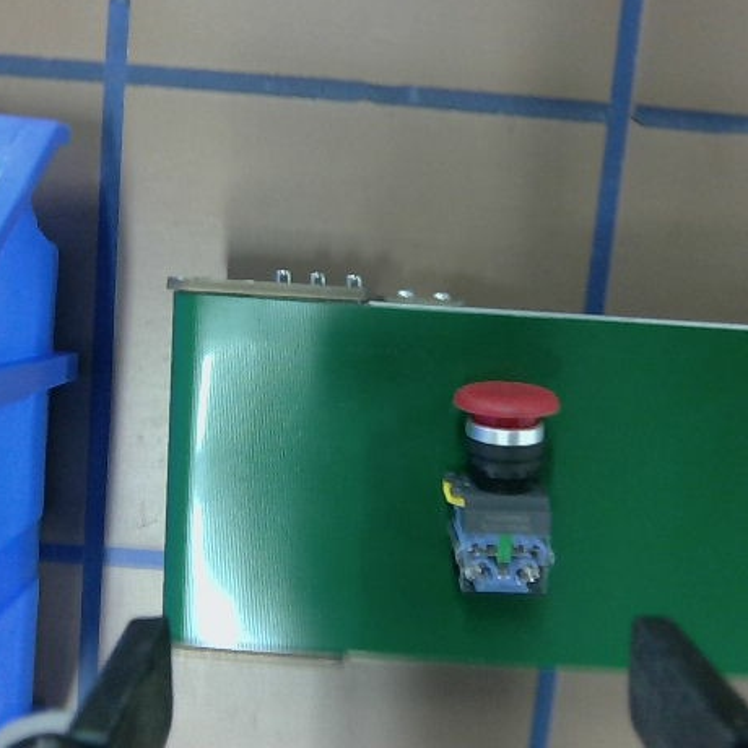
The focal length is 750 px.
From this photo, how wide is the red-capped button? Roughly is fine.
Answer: Something like 0.02 meters.
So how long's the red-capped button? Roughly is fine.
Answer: That's around 0.04 meters.
